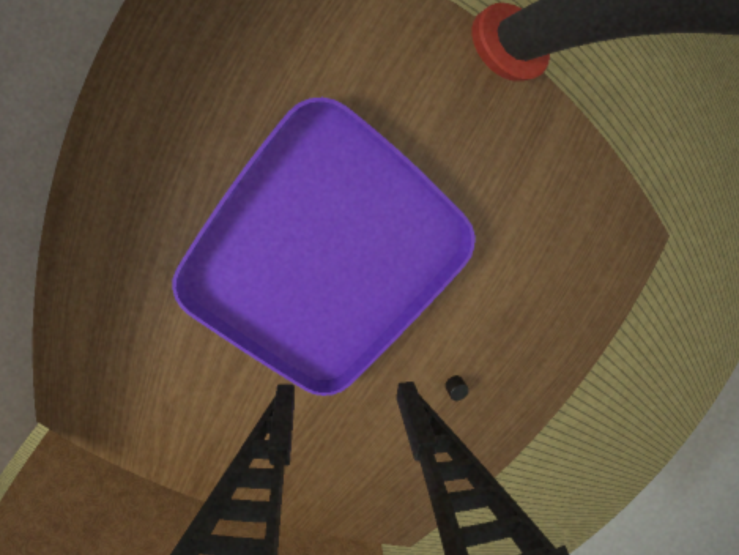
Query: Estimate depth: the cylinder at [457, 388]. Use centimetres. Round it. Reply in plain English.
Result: Relative to the camera, the cylinder at [457, 388] sits at a depth of 40 cm.
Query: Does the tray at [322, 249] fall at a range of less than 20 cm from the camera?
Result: No.
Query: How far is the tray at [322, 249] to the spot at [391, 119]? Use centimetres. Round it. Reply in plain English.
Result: The estimated distance from the spot at [391, 119] to the tray at [322, 249] is 15 cm.
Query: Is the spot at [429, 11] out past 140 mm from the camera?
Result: Yes.
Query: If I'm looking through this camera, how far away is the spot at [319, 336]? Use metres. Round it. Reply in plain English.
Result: The spot at [319, 336] has a depth from the camera of 0.37 m.
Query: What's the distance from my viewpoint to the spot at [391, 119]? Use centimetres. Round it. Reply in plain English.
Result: From where the picture was taken, the spot at [391, 119] is about 31 cm away.
